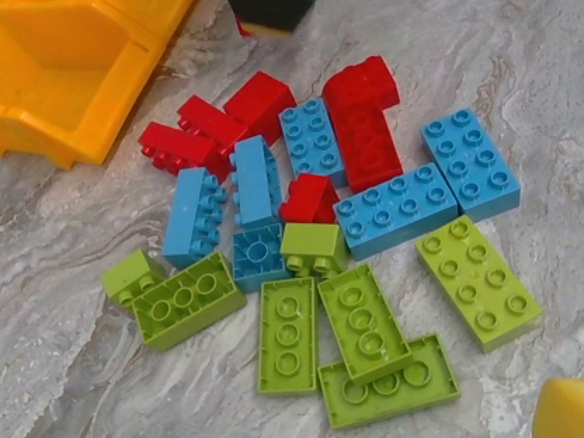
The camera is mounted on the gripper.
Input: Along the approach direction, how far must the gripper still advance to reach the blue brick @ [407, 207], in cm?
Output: Roughly 21.0 cm.
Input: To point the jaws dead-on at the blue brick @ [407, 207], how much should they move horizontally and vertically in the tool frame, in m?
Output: The sideways and vertical offset from the gripper's axis to the blue brick @ [407, 207] is 0.084 m to the right and 0.062 m down.
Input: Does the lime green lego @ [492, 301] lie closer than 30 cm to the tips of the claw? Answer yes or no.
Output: yes
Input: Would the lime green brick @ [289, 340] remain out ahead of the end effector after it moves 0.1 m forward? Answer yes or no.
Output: yes
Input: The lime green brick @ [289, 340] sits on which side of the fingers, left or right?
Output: Should be right.
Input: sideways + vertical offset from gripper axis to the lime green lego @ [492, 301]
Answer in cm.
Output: To line the gripper up with the lime green lego @ [492, 301] in its own frame, it should move 11.4 cm to the right and 8.5 cm down.
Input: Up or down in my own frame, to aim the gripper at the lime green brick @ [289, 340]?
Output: To aim directly at the lime green brick @ [289, 340], the end effector must shift, in its own frame, down.
